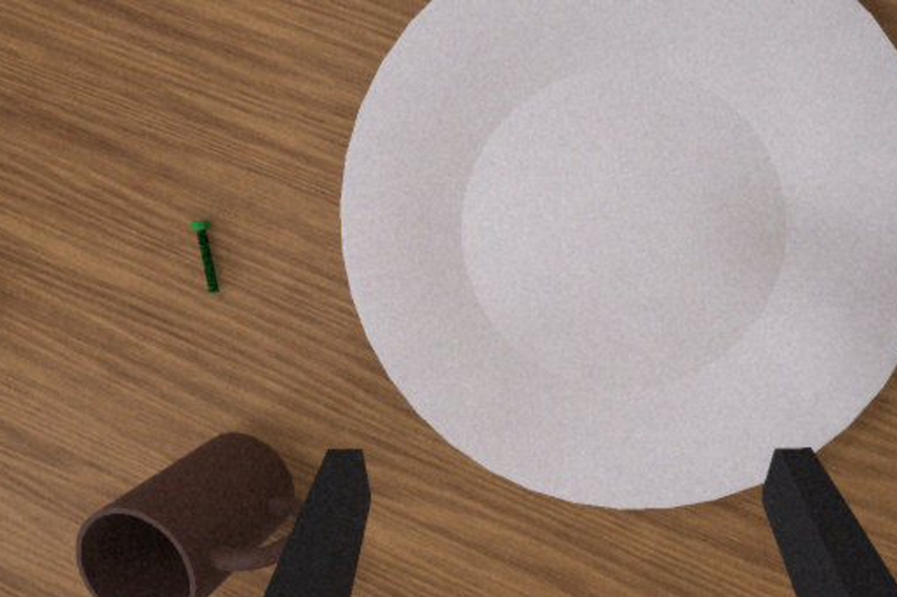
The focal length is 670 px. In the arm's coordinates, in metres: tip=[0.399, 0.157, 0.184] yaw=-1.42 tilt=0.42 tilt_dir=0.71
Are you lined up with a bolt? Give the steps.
Bolt: at (206, 254)
Where the gripper would land: (630, 284)
Gap right in the image: about -0.226 m
Gap up in the image: about 0.006 m
Image right, in the arm's axes = (cos(yaw), sin(yaw)) = (cos(-1.42), sin(-1.42)) = (0.150, -0.989)
Image up, in the arm's axes = (-sin(yaw), cos(yaw)) = (0.989, 0.150)
Move = gap right * image right + gap up * image up = -0.226 * (0.150, -0.989) + 0.006 * (0.989, 0.150) = (-0.028, 0.224) m
Goal = tip + move = (0.399, 0.157) + (-0.028, 0.224) = (0.371, 0.381) m
Distance to move = sqrt((-0.028)^2 + 0.224^2) = 0.226 m
Lined up (within 0.02 m)? 0.226 >= 0.02, so no
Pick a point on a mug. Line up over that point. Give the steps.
Mug: at (201, 523)
Where the gripper would land: (630, 284)
Gap right in the image: about -0.195 m
Gap up in the image: about -0.113 m
Image right, in the arm's axes = (cos(yaw), sin(yaw)) = (cos(-1.42), sin(-1.42)) = (0.150, -0.989)
Image up, in the arm's axes = (-sin(yaw), cos(yaw)) = (0.989, 0.150)
Move = gap right * image right + gap up * image up = -0.195 * (0.150, -0.989) + (-0.113) * (0.989, 0.150) = (-0.141, 0.176) m
Goal = tip + move = (0.399, 0.157) + (-0.141, 0.176) = (0.258, 0.333) m
Distance to move = sqrt((-0.141)^2 + 0.176^2) = 0.226 m
Lined up to begin with (within 0.02 m)? 0.226 >= 0.02, so no
